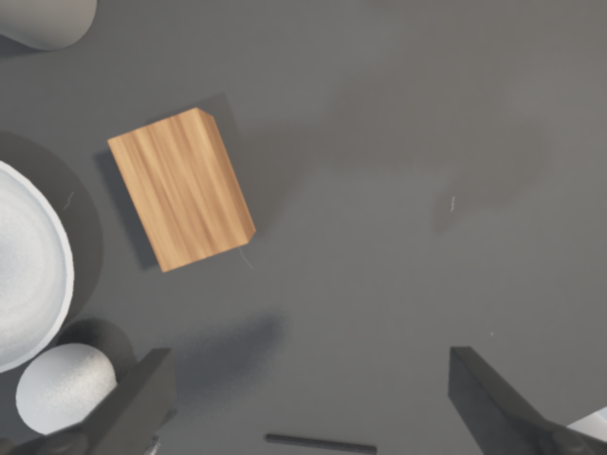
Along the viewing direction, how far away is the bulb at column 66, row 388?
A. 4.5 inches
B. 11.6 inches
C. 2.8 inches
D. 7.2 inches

D.

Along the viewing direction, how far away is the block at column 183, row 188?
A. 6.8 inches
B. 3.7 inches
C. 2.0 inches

A.

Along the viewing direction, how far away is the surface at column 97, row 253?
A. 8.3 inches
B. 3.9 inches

A.

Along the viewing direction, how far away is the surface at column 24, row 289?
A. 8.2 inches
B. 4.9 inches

A.

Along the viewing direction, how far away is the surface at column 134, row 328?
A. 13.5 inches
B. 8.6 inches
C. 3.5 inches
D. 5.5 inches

B.

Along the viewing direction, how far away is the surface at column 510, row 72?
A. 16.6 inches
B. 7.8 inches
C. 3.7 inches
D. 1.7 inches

B.

